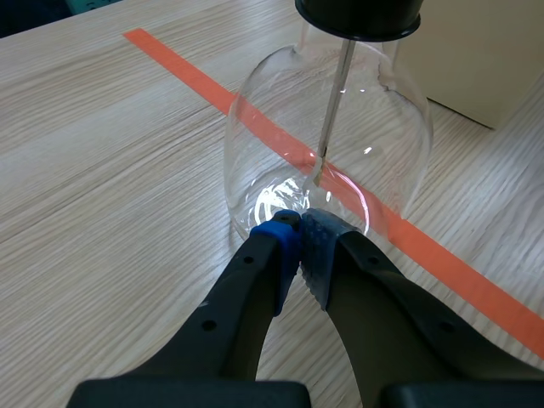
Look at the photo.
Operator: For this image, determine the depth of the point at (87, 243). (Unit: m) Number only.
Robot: 0.182
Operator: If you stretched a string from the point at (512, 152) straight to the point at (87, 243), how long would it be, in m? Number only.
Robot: 0.284
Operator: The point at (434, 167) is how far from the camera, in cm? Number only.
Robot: 22.4
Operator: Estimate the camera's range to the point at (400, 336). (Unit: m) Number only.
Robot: 0.084
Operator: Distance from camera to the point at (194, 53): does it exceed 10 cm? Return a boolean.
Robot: True
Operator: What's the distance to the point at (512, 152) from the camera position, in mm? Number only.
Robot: 235
